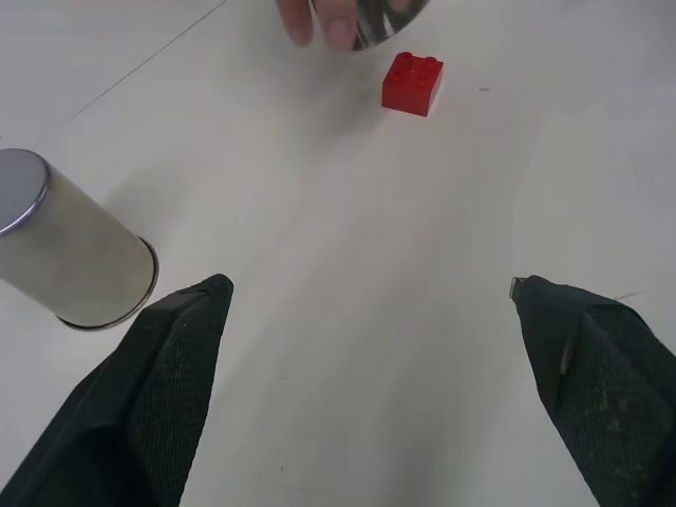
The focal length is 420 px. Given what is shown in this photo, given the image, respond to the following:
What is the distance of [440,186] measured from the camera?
243mm

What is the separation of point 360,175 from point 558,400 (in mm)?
190

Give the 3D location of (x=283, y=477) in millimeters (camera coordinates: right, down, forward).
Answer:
(-23, 94, 175)

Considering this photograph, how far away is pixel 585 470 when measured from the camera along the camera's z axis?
0.072m

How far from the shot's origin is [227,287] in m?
0.101

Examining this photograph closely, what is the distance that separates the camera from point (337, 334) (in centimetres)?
20.7

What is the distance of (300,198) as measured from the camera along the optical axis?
24.7 centimetres

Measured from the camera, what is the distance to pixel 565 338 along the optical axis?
76 millimetres

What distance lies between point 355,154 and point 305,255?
2.93 inches

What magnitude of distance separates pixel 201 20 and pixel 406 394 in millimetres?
325

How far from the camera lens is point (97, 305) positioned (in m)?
0.203

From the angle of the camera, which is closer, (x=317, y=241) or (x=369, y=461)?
(x=369, y=461)

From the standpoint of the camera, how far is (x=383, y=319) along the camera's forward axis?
0.684ft

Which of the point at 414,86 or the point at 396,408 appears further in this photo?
the point at 414,86

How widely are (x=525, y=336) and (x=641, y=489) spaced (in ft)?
0.119

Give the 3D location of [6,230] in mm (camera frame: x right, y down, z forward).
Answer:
(-118, -9, 146)

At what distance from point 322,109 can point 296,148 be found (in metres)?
0.036

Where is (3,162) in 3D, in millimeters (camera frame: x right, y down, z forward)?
(-128, -36, 157)

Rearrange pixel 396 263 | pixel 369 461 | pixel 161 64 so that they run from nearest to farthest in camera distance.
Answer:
pixel 369 461
pixel 396 263
pixel 161 64

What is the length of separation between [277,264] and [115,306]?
8.5 cm

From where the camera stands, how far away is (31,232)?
6.02 inches

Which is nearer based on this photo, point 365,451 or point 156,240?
point 365,451

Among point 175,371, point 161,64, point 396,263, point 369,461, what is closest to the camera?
point 175,371
